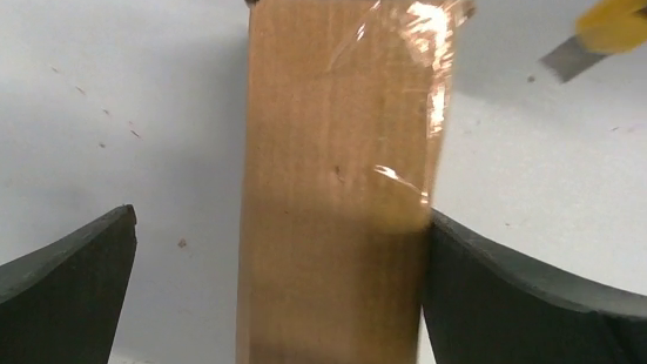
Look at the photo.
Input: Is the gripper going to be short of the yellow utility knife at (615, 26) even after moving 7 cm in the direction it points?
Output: No
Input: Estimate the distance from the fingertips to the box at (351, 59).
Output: 6.1 cm
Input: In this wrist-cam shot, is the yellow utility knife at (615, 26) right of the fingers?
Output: Yes
